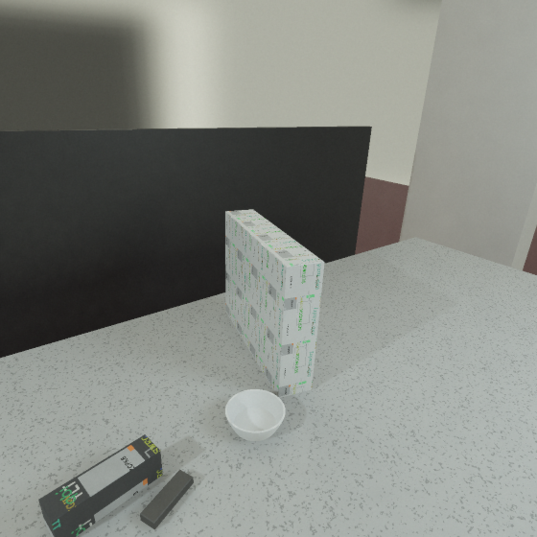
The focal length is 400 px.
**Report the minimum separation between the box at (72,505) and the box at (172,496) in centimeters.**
1.5 cm.

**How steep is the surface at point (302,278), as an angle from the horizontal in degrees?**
90°.

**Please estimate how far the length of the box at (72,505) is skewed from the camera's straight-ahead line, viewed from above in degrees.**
42°.

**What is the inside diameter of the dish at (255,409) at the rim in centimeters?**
6.3 cm.

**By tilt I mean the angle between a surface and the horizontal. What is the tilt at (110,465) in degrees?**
0°.

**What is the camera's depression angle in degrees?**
23°.

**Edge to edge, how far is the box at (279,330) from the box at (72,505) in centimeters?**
16.0 cm.

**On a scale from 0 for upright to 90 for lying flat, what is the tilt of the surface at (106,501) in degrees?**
0°.

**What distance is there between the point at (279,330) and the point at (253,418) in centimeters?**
10.5 cm.

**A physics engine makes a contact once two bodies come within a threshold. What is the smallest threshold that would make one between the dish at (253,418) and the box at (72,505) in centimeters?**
7.8 cm.

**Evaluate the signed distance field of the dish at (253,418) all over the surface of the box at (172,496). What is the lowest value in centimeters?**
6.3 cm.

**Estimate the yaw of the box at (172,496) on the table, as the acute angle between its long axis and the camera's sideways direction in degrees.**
61°.

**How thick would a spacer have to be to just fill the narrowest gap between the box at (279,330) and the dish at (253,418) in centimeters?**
1.7 cm.

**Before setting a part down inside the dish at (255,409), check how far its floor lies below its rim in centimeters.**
1.9 cm.

